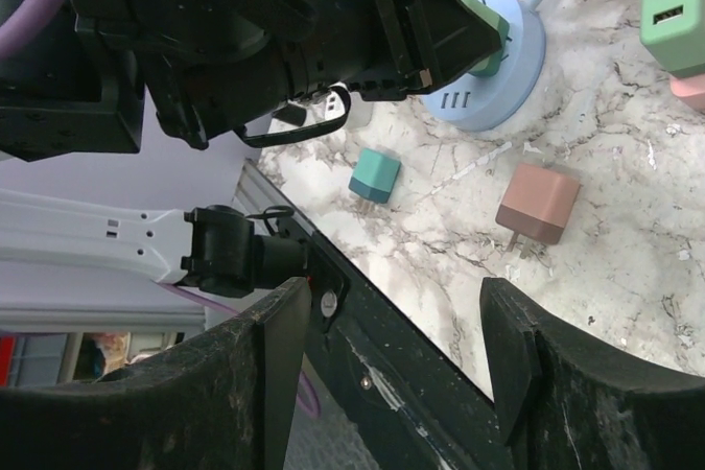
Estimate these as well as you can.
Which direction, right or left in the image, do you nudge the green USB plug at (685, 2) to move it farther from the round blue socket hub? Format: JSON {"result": "right"}
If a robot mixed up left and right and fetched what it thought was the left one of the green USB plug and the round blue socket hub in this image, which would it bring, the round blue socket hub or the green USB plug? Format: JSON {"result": "the green USB plug"}
